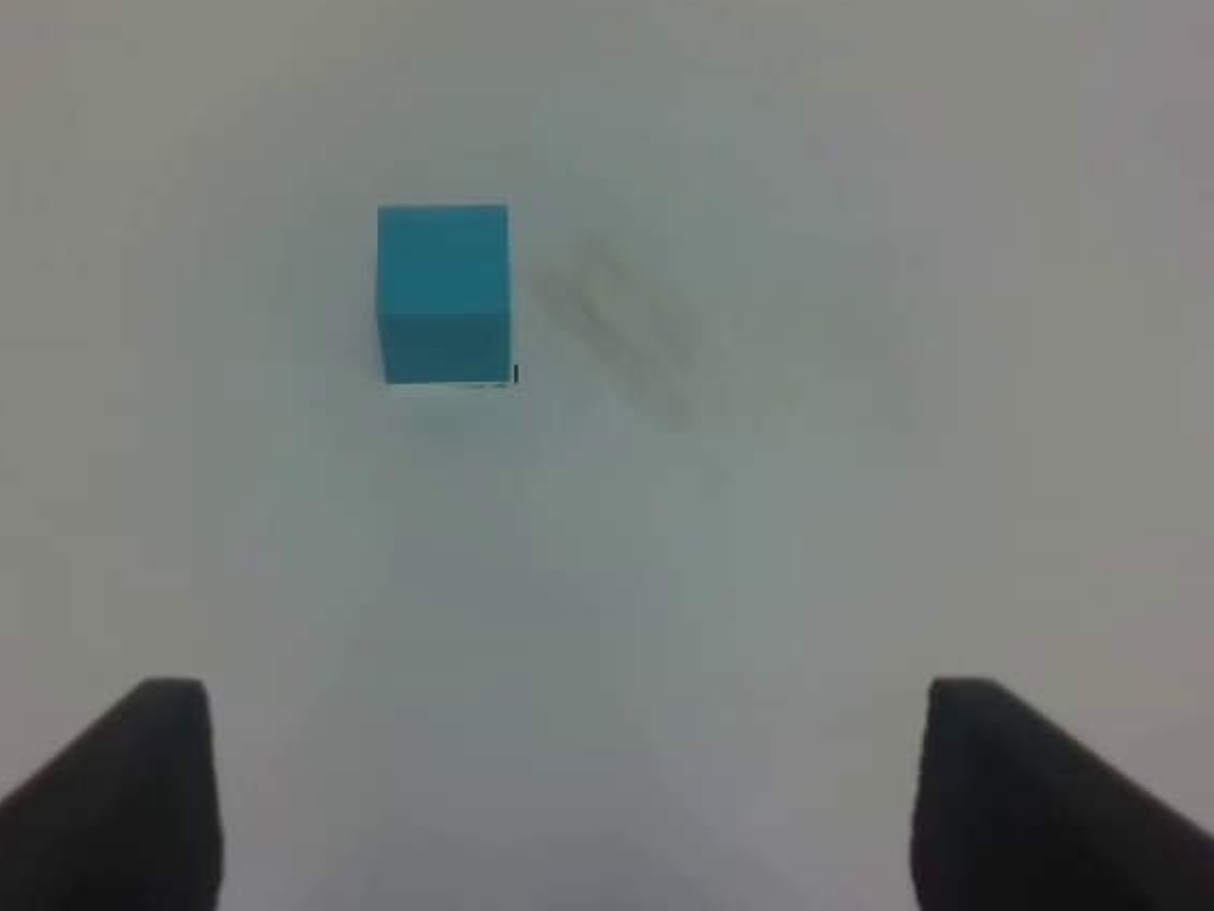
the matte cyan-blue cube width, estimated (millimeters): 39
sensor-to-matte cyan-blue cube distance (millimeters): 373
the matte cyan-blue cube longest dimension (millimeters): 56
